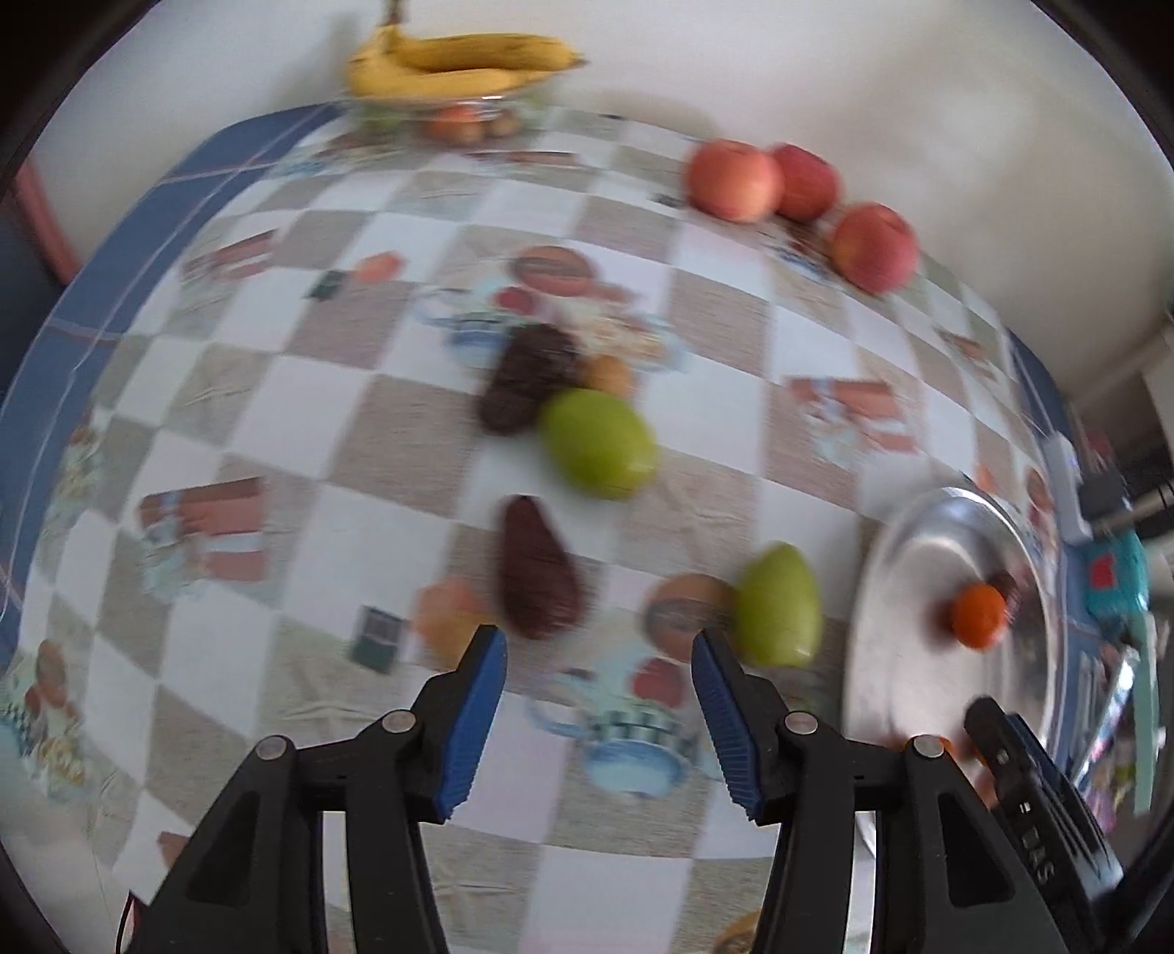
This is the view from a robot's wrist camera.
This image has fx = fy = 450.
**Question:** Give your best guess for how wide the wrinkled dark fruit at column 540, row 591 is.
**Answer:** Probably around 0.027 m.

